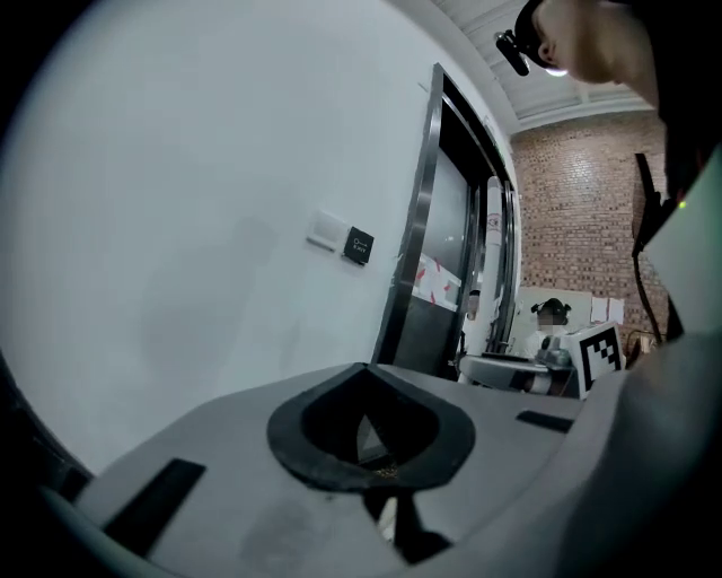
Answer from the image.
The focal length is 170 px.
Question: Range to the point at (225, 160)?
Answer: Relative to the camera, the point at (225, 160) sits at a depth of 28.0 cm.

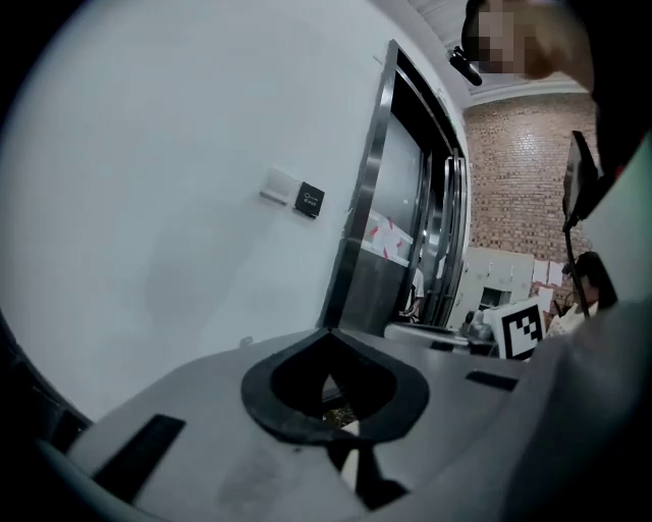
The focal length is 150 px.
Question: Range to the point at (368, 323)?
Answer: Relative to the camera, the point at (368, 323) sits at a depth of 98.1 cm.

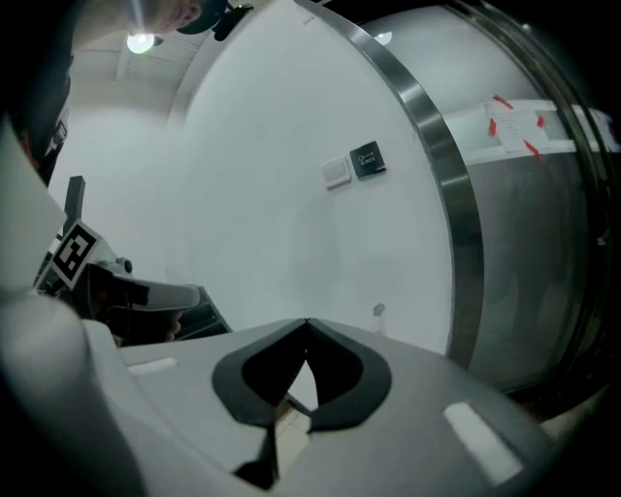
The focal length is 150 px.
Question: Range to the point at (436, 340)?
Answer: Relative to the camera, the point at (436, 340) sits at a depth of 31.1 cm.

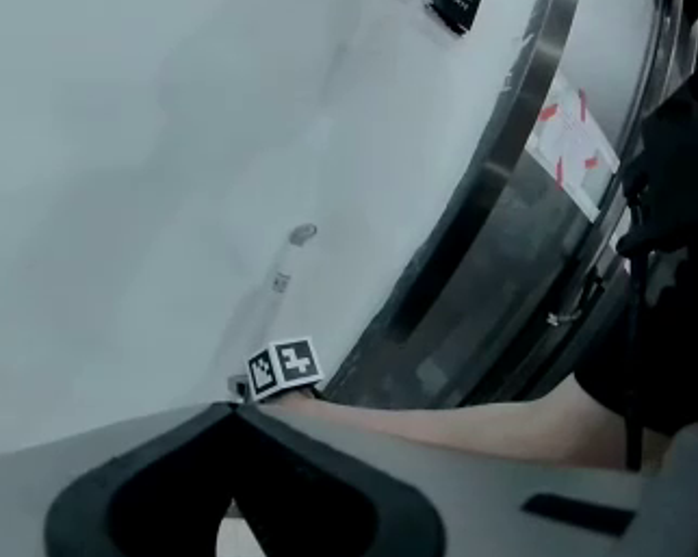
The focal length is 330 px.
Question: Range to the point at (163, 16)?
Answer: Relative to the camera, the point at (163, 16) sits at a depth of 28.3 cm.

